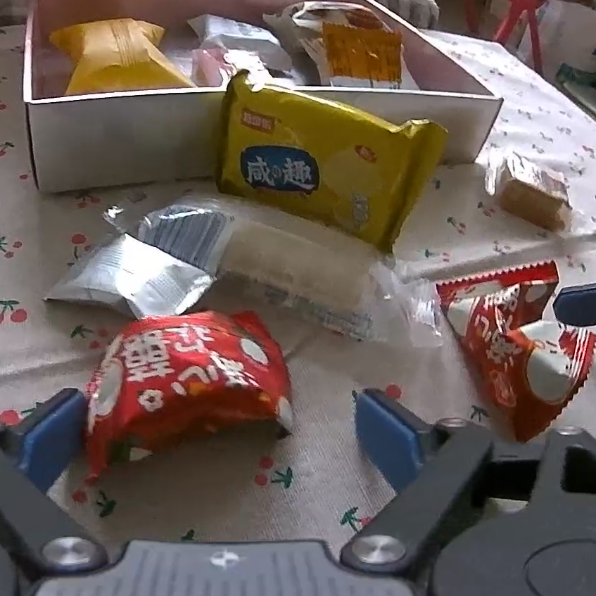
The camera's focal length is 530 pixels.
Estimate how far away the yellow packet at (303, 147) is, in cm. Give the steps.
Real span: about 8.5 cm
Endpoints: (221, 116), (422, 193)
Apparent span = sqrt((422 - 221)^2 + (193 - 116)^2) = 215 px
Distance from the camera = focal length * real span / apparent span = 530 * 8.5 / 215 = 21.0 cm
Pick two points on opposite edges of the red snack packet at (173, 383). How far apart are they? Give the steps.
Real span: about 3.5 cm
Endpoints: (156, 316), (187, 435)
Apparent span = sqrt((187 - 156)^2 + (435 - 316)^2) = 123 px
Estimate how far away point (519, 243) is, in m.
0.237
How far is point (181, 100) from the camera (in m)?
0.205
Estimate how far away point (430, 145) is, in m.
0.176
